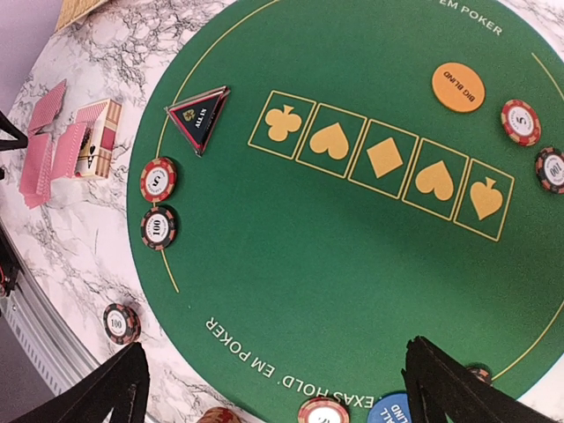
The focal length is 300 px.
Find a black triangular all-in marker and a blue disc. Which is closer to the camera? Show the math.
Black triangular all-in marker: pixel (195, 115), depth ≈ 27.1 cm
Blue disc: pixel (392, 409), depth ≈ 19.3 cm
Comparison: 19.3 < 27.1
Closer: blue disc
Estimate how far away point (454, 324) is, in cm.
19.4
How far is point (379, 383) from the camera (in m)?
0.20
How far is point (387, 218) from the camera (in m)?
0.22
